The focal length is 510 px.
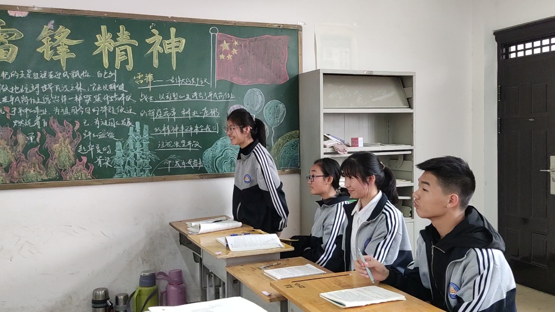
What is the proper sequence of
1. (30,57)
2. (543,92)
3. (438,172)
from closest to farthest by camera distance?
1. (438,172)
2. (30,57)
3. (543,92)

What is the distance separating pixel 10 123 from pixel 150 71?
102 cm

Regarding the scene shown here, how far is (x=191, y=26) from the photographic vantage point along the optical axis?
155 inches

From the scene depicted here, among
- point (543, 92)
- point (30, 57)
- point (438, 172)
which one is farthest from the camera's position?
point (543, 92)

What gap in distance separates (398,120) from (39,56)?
2903 mm

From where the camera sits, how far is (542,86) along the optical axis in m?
4.24

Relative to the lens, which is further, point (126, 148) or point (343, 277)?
point (126, 148)

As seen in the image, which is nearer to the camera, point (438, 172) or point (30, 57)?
point (438, 172)

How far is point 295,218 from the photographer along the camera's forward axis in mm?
4336

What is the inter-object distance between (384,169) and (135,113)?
6.57ft

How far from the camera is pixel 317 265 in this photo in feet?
8.49

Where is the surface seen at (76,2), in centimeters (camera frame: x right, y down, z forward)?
(-142, -108, 360)

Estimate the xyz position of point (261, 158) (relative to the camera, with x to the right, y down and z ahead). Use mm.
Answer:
(-109, 20, 3494)

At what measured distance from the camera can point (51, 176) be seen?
3598 millimetres

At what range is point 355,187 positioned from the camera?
2576 mm

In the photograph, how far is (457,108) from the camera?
491cm

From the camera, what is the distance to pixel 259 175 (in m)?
3.49

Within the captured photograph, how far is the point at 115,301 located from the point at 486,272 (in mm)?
2886

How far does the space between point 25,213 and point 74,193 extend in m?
0.34

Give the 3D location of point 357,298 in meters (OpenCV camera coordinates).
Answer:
(0.30, 0.54, 1.94)

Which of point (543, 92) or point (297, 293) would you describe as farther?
point (543, 92)

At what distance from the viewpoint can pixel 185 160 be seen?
395 cm

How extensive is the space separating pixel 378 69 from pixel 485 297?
3.07m
